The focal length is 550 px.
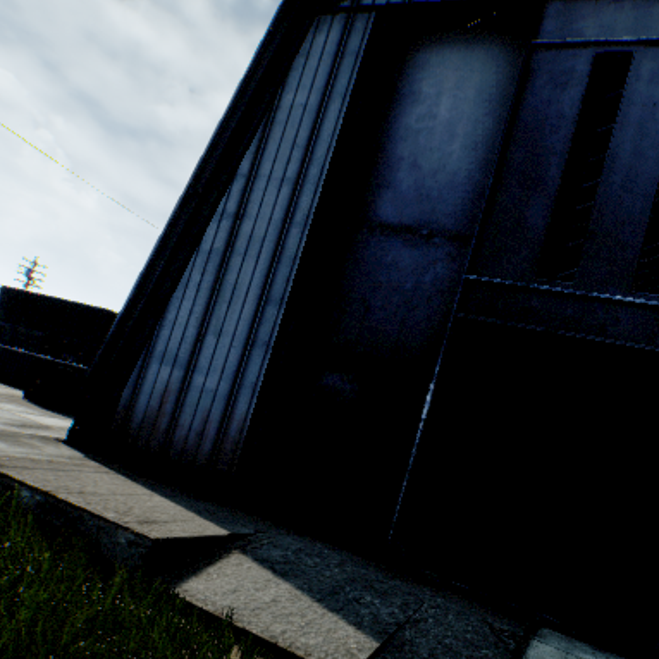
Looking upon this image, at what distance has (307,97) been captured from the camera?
12.8 metres

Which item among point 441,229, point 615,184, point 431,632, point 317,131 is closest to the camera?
point 431,632

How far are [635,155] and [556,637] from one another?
754cm

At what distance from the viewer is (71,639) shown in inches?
186

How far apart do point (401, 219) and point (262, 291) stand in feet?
10.5

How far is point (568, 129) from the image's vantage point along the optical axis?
30.9 feet

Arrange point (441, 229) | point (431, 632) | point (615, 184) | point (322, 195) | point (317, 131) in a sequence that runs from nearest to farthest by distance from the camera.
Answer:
point (431, 632) → point (615, 184) → point (441, 229) → point (322, 195) → point (317, 131)

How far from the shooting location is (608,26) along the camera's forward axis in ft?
31.6

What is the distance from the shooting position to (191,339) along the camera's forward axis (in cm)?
1246

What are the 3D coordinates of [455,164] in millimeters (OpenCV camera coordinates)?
(2544, -3189, 11099)

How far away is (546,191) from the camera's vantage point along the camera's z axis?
9291 mm

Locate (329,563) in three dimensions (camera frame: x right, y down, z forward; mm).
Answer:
(16, 3508, 7938)

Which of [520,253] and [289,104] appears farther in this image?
[289,104]

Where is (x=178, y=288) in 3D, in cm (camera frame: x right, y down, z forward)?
(-321, -81, 1309)

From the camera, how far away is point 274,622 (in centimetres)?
622

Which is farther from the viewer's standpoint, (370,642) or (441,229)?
(441,229)

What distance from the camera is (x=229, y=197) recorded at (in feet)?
43.0

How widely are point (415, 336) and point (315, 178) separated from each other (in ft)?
13.3

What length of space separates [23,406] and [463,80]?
1946 centimetres

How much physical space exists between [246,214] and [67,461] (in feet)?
20.0

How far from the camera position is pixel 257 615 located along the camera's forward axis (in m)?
6.33

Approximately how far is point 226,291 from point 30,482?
5.37 metres
